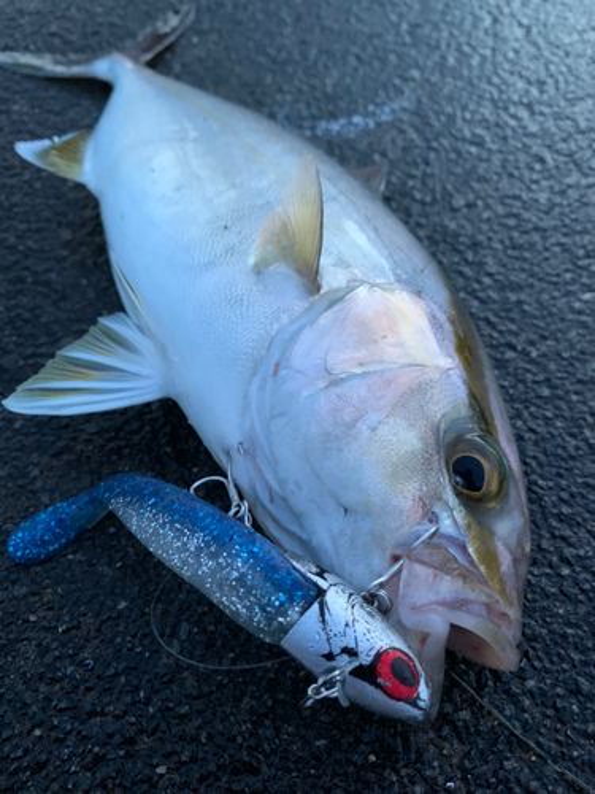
**Question:** What's the z-distance of the spot at pixel column 299, row 435 from the camera? Roughly is fine.
**Answer:** Estimated at 317 millimetres.

**Question:** which is deeper the spot at pixel column 173, row 670 or the spot at pixel column 80, row 165
**Answer:** The spot at pixel column 80, row 165 is deeper.

**Question:** how far away is the fishing lure seen at column 249, row 589 from the camera in this shot
Roughly is fine.
**Answer:** The camera is 288 millimetres from the fishing lure seen at column 249, row 589.

**Question:** how far away is the spot at pixel column 299, row 435 from the fishing lure seen at column 249, row 589
Roughly is fine.
**Answer:** Best guess: 52 millimetres.

**Question:** Tell me the distance from the viewpoint to the spot at pixel column 459, row 432. Roughly is fine.
**Answer:** Maybe 313 millimetres.

**Question:** Between the spot at pixel column 459, row 432 and the spot at pixel column 80, row 165, what's the distance? Roughly is fine.
**Answer:** Straight line: 208 millimetres.

